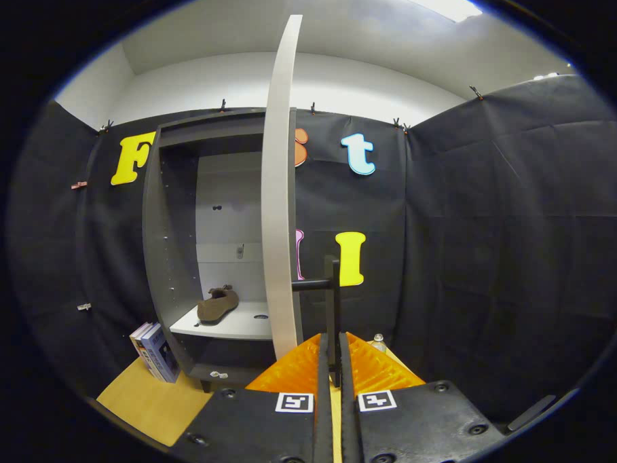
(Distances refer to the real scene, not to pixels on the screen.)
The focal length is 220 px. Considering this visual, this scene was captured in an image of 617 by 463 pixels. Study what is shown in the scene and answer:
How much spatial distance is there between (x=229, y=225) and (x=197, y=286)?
10.75 inches

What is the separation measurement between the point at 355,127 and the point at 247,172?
674mm

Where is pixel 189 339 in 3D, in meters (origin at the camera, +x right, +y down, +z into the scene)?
(-0.392, 0.382, 0.555)

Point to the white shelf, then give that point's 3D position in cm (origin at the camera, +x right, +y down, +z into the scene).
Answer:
(237,325), at (-20.5, 29.6, 54.8)

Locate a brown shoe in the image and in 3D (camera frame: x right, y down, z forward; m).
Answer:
[217,303], at (-0.265, 0.232, 0.570)

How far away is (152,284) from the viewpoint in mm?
431

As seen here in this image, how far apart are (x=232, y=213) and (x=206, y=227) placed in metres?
0.112

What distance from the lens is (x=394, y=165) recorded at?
107.1cm

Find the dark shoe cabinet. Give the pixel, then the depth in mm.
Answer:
(163, 245), 503 mm

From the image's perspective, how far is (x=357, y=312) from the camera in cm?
102.1

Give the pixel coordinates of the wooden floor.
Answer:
(153, 401)

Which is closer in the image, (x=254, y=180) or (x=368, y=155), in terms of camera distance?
(x=254, y=180)

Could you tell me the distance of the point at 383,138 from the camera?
106.6cm

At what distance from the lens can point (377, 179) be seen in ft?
3.454

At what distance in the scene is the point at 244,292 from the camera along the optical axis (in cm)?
74.3

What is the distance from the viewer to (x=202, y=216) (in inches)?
28.58

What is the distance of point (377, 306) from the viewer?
1.037 metres

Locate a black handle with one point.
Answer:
(331,286)

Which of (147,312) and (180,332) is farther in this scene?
(147,312)

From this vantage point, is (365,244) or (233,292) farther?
(365,244)

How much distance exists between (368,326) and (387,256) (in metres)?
0.437

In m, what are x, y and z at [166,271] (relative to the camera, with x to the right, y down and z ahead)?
(-0.388, 0.117, 0.507)
